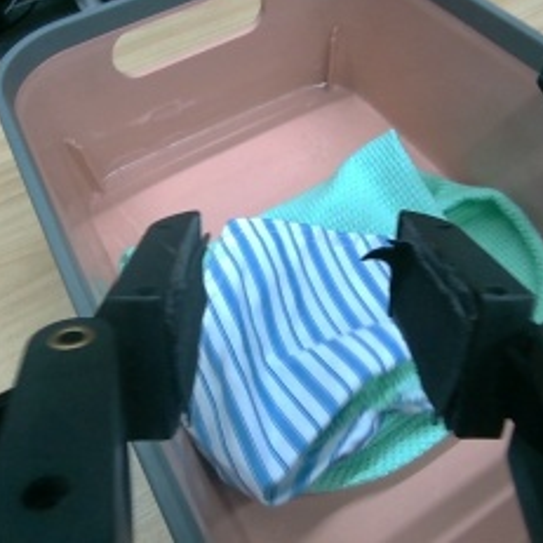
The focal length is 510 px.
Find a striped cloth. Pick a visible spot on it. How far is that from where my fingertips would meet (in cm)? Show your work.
Where the fingertips would meet: pixel (309, 270), depth ≈ 11.2 cm
Striped cloth: pixel (302, 344), depth ≈ 19.5 cm
Ahead = object depth - fingertip depth = 19.5 - 11.2 = 8.3 cm
Right of the fingertips ≈ 0.5 cm
Down from the fingertips ≈ 3.0 cm
Distance = √(ahead² + right² + down²) = √(8.3² + 0.5² + 3.0²) = 8.8 cm
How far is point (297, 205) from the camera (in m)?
0.238
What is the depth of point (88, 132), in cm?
26.1
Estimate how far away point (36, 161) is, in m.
0.193
